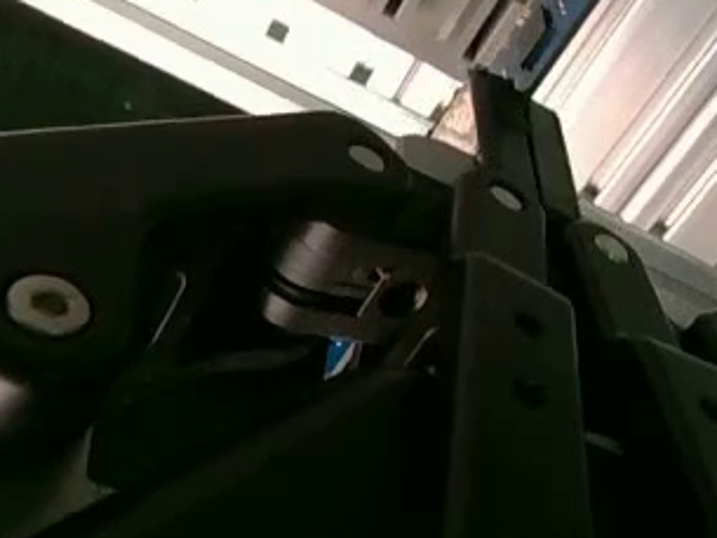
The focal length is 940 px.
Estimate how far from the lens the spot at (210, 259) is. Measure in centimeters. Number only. 10.3
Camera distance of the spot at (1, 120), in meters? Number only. 1.357
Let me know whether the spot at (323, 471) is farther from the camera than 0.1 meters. no
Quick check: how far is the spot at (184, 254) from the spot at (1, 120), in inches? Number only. 53.8
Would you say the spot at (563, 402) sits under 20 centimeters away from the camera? yes
